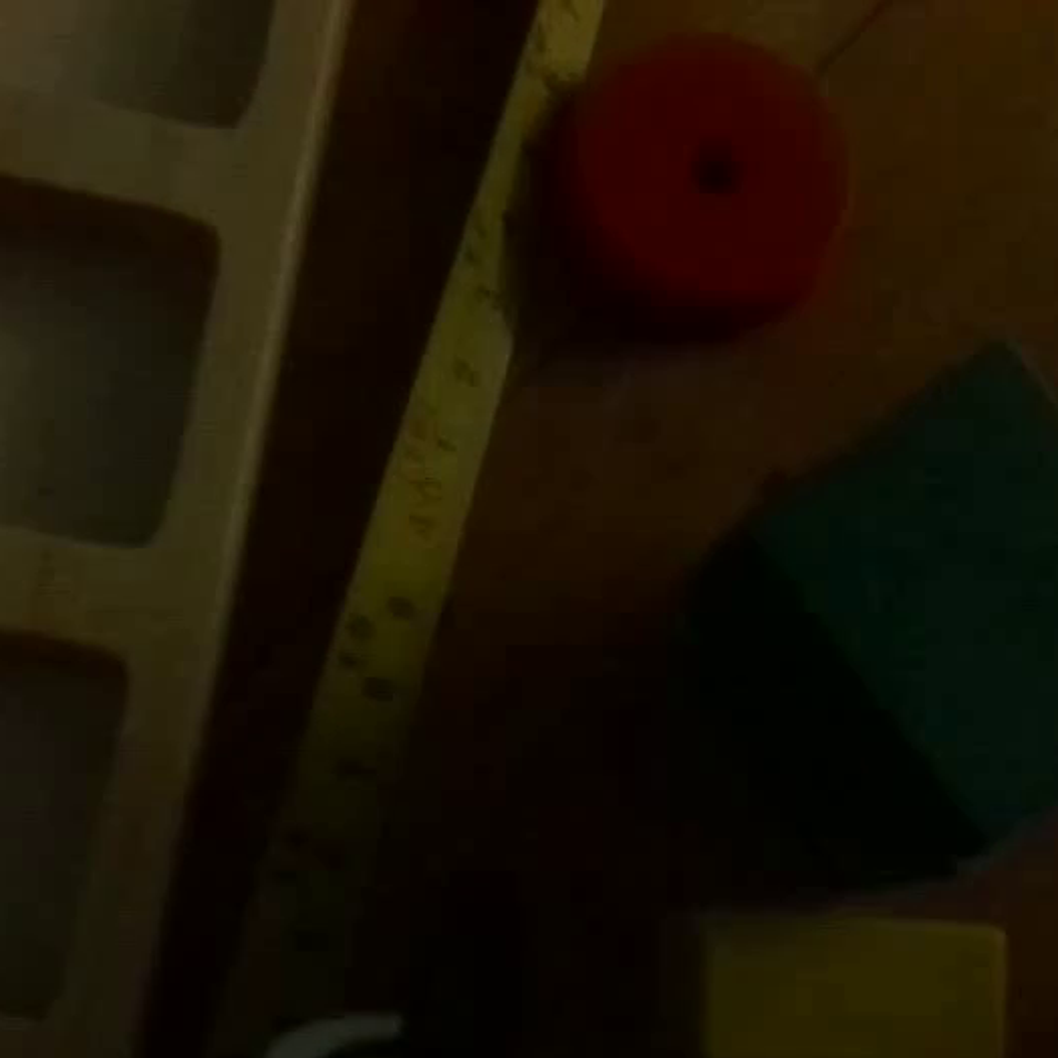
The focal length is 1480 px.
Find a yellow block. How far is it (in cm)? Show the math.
Position in the image: (837, 994)
Endpoints: (700, 994), (1004, 994)
Size in pixels = 1004 - 700 = 304 px
True size ≈ 3.2 cm
Depth = focal length × true size / size in pixels = 1480 × 3.2 / 304 = 15.6 cm
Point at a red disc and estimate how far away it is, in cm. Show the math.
Position in the image: (702, 174)
Endpoints: (553, 180), (845, 180)
Size in pixels = 845 - 553 = 292 px
True size ≈ 3.7 cm
Depth = focal length × true size / size in pixels = 1480 × 3.7 / 292 = 18.8 cm
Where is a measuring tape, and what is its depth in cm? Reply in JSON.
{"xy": [289, 970], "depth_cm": 16.6}
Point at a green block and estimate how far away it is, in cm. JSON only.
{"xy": [962, 621], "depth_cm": 12.2}
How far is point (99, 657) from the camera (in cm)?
16.1
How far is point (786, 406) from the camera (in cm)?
19.0
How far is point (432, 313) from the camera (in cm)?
18.4
